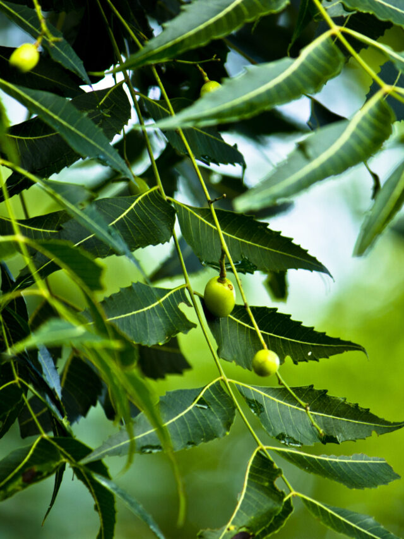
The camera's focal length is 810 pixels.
In this image, the depth of the green leaf at (264, 87) is roughly 10.6 inches.
